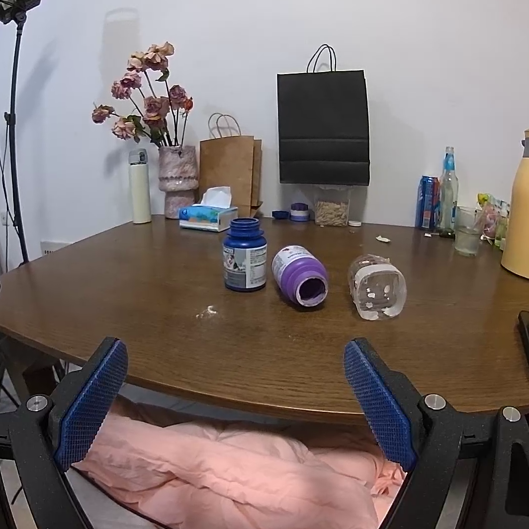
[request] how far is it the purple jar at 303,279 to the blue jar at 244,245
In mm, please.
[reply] around 97 mm
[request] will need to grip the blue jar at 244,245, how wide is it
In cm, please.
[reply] around 5.9 cm
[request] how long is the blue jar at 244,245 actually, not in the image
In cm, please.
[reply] around 10.2 cm
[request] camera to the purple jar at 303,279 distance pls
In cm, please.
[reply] around 35.5 cm
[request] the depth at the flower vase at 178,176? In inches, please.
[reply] around 36.2 in
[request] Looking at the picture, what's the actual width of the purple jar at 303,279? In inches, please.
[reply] around 2.4 in
